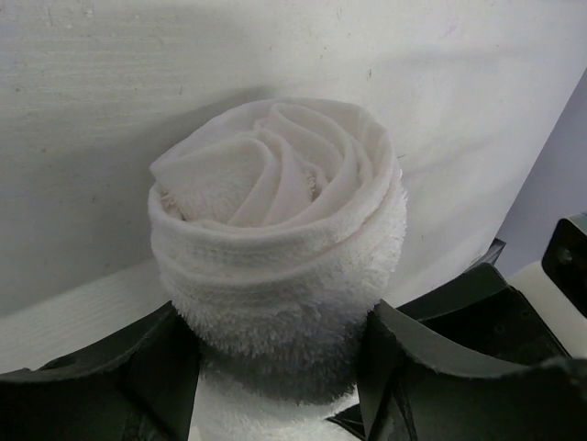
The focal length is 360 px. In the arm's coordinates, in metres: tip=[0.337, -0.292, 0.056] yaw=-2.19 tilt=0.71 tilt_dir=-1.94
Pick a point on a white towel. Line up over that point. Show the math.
White towel: at (278, 204)
Where the gripper would land: (223, 229)
Error right in the image ≈ -0.013 m (measured in the arm's xy plane; from this camera angle, the point appears right of the landing spot)
Error up in the image ≈ 0.057 m
Image right, in the arm's axes = (cos(yaw), sin(yaw)) = (cos(-2.19), sin(-2.19)) = (-0.580, -0.814)
Image up, in the arm's axes = (-sin(yaw), cos(yaw)) = (0.814, -0.580)
Move = error right · image right + error up · image up = -0.013 · (-0.580, -0.814) + 0.057 · (0.814, -0.580) = (0.054, -0.022) m
Target = tip + move = (0.337, -0.292) + (0.054, -0.022) = (0.391, -0.314) m
Length of the move = √(0.054² + (-0.022)²) = 0.058 m
Lined up already (within 0.02 m)? 0.058 ≥ 0.02, so no
